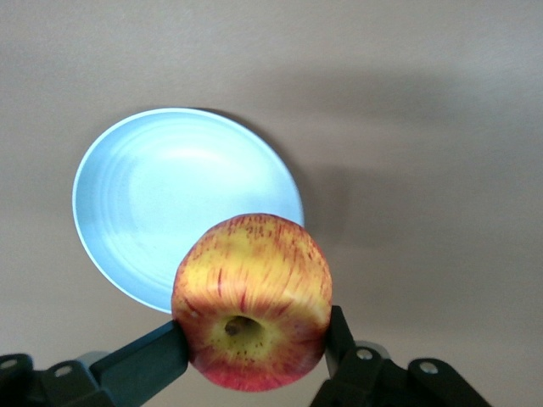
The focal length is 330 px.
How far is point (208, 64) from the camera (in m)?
0.255
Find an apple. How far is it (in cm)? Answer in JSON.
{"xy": [251, 297], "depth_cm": 11.7}
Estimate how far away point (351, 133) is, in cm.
27.2
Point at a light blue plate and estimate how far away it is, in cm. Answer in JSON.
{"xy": [168, 173], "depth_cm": 28.5}
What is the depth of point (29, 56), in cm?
25.7
